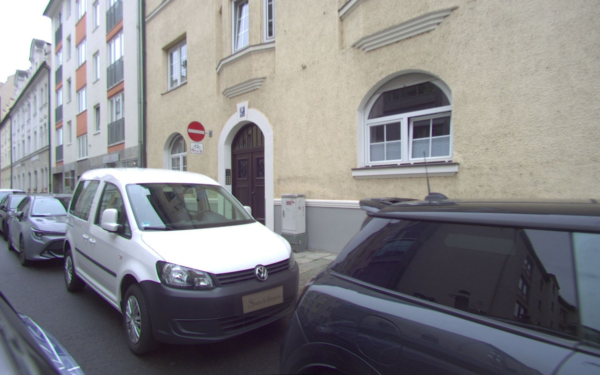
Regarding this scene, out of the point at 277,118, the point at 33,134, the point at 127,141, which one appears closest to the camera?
the point at 277,118

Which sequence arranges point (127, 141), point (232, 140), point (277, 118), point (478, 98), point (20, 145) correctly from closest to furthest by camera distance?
point (478, 98), point (277, 118), point (232, 140), point (127, 141), point (20, 145)

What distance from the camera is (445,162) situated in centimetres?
482

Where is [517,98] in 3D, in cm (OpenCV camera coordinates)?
(307, -118, 430)

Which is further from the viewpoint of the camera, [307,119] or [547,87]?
[307,119]

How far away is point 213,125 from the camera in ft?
30.2

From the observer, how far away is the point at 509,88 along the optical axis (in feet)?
14.4

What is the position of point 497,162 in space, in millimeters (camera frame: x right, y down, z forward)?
(2881, -325, 4445)

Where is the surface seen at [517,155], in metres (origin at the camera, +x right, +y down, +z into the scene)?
(3.05, -0.41, 4.28)

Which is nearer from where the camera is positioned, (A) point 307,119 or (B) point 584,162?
(B) point 584,162

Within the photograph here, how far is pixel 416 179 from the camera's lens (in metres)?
5.25

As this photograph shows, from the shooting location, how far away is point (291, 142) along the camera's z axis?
23.4 ft

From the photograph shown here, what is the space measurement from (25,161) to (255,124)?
36.0 metres

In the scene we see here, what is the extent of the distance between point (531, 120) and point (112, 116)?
16997 mm

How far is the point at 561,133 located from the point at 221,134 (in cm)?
740

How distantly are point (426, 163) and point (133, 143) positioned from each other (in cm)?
1222

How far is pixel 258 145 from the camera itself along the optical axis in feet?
26.7

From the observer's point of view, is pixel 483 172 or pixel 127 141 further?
pixel 127 141

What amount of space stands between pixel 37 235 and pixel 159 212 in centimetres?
290

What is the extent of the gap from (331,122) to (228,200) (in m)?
2.99

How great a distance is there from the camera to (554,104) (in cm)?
404

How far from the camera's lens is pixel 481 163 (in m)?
4.58

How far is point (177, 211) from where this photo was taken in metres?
5.31
